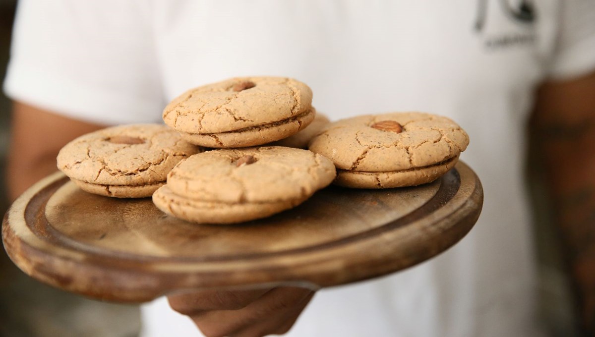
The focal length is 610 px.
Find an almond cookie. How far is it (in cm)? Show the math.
Position in the image: (242, 184)
Edges: (152, 197), (333, 169)
Apparent size = sqrt((333 - 152)^2 + (197 - 169)^2) = 183 px
Real size: about 8.0 cm
Distance from the camera = focal length * real size / apparent size = 610 * 8.0 / 183 = 26.7 cm
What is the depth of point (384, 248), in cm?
24.7
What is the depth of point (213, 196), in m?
0.265
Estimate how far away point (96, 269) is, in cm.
24.5
